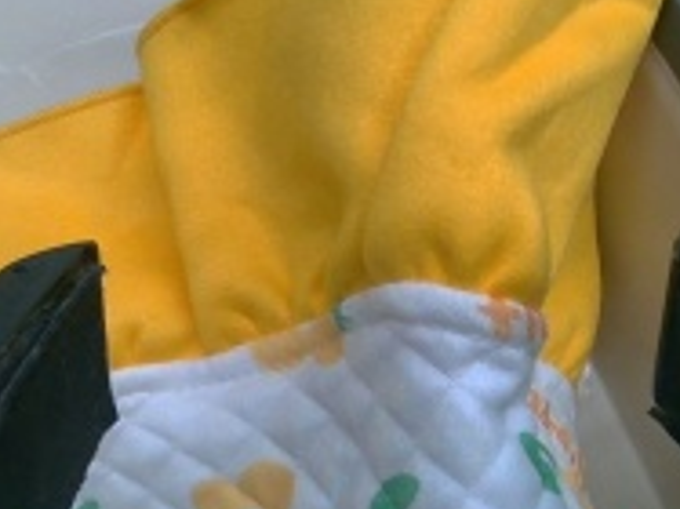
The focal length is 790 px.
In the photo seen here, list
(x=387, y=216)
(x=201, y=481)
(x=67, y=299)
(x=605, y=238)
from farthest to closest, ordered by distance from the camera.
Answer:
(x=605, y=238) → (x=201, y=481) → (x=387, y=216) → (x=67, y=299)

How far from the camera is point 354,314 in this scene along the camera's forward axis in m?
0.132

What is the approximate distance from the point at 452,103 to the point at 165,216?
80mm

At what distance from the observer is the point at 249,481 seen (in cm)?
14.7

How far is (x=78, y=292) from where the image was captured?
0.087 metres

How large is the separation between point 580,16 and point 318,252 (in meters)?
0.061

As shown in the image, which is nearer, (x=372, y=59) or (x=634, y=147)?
(x=372, y=59)

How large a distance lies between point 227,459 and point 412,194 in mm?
66

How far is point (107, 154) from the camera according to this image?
7.15 inches

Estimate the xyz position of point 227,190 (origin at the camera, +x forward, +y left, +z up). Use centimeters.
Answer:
(16.0, 2.3, 1.3)

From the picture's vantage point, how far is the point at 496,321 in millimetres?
116

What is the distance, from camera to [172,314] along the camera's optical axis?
162 mm

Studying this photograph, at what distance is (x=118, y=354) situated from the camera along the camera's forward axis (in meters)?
0.158

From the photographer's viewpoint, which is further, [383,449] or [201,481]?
[201,481]

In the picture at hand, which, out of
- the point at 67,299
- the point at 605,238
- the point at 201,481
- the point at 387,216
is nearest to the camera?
the point at 67,299

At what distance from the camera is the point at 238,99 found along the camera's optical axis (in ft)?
0.523

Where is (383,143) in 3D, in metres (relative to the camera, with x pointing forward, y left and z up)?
(0.124, -0.007, 0.017)

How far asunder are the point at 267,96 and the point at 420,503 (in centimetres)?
8.0

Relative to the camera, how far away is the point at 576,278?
167mm

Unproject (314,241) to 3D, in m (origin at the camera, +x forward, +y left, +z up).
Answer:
(0.149, 0.005, 0.002)

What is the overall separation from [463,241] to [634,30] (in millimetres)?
56

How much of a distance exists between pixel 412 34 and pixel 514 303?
1.76 inches

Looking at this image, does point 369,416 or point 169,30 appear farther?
point 169,30
